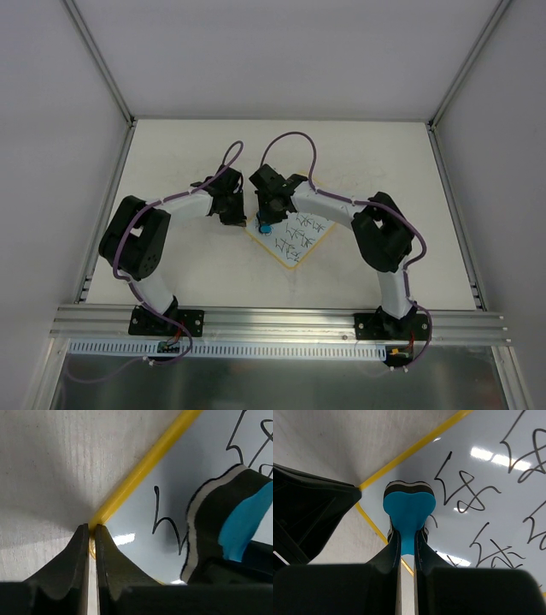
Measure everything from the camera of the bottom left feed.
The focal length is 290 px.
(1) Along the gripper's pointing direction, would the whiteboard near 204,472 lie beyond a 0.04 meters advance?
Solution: No
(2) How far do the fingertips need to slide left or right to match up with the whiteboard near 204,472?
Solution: 0.060 meters right
